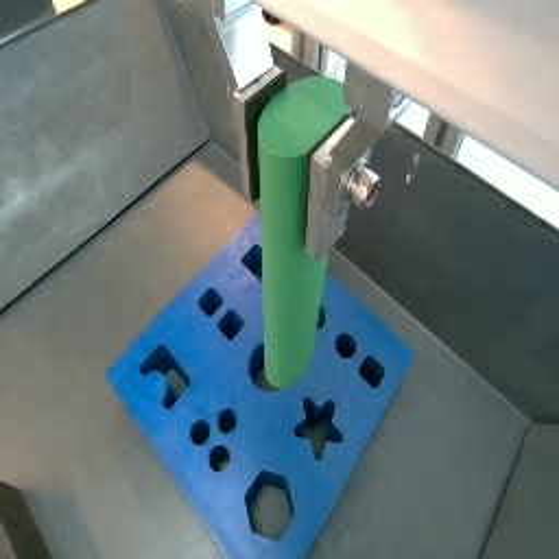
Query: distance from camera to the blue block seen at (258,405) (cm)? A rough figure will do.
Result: Roughly 33 centimeters.
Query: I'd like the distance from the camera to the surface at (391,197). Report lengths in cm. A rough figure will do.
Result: Roughly 40 centimeters.
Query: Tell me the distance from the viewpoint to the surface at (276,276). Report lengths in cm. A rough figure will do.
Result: Roughly 16 centimeters.
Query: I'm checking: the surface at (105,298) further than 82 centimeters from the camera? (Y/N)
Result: N.
